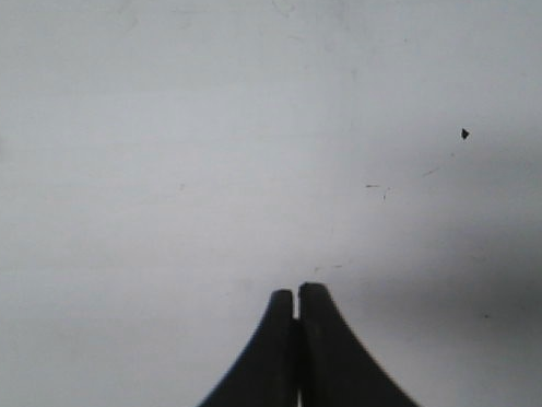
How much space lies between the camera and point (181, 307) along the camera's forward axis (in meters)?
0.32

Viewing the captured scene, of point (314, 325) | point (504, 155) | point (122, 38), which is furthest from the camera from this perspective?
point (122, 38)

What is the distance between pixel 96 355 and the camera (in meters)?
0.33

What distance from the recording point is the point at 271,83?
0.30 metres

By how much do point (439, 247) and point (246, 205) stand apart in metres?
0.11

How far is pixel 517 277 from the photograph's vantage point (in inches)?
11.54

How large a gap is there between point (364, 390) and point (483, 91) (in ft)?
0.82

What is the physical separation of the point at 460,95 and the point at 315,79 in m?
0.08

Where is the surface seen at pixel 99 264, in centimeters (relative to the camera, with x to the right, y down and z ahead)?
(-10.0, 3.5, 32.5)

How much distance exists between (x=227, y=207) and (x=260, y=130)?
48 millimetres

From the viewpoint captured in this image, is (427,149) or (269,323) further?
(427,149)

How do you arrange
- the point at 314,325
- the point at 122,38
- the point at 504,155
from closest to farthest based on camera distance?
the point at 314,325 < the point at 504,155 < the point at 122,38

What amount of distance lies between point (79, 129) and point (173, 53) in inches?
2.81

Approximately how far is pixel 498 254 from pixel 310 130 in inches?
4.89

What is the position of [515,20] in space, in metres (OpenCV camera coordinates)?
(0.131, -0.098, 0.283)

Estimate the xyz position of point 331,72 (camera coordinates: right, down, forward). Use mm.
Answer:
(34, -73, 299)

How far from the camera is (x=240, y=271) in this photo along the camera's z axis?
31.4 cm

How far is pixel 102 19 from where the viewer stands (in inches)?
12.34

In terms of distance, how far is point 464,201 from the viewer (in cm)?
29.4

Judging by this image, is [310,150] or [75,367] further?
[75,367]

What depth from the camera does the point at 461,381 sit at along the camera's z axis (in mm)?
301

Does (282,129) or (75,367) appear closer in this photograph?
(282,129)

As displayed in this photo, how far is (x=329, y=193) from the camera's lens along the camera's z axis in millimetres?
304
